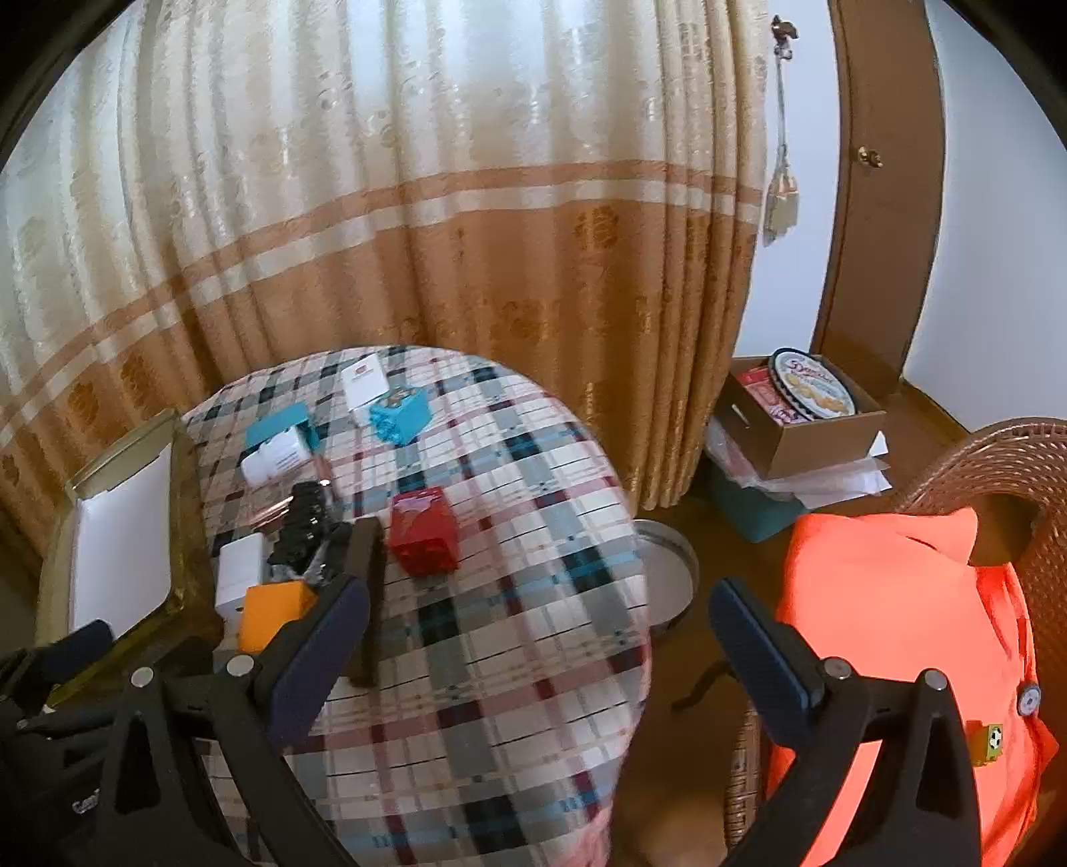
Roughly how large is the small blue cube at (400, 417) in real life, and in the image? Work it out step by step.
Physical size ≈ 4.7 cm
Edge pixels: (400, 387), (400, 445)
Size in pixels = 445 − 387 = 58 px
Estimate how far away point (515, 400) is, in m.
0.332
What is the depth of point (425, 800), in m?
0.122
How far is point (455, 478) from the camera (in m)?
0.276
